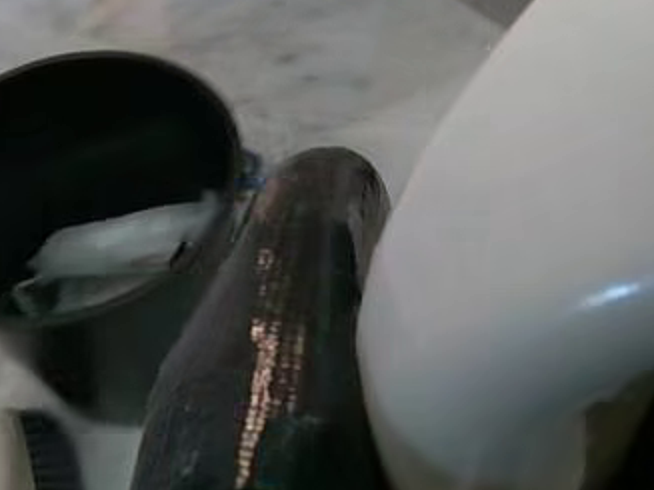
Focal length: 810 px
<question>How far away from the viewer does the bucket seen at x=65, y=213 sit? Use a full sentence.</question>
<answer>The bucket seen at x=65, y=213 lies at roughly 0.872 m from the camera.</answer>
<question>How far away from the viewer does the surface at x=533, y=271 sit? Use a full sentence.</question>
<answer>The surface at x=533, y=271 lies at roughly 0.067 m from the camera.</answer>
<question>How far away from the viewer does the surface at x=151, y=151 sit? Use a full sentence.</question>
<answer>The surface at x=151, y=151 lies at roughly 0.842 m from the camera.</answer>
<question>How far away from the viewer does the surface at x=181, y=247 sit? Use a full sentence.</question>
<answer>The surface at x=181, y=247 lies at roughly 0.841 m from the camera.</answer>
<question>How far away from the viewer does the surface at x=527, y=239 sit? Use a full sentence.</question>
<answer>The surface at x=527, y=239 lies at roughly 0.068 m from the camera.</answer>
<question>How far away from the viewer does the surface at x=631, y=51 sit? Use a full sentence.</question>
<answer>The surface at x=631, y=51 lies at roughly 0.064 m from the camera.</answer>
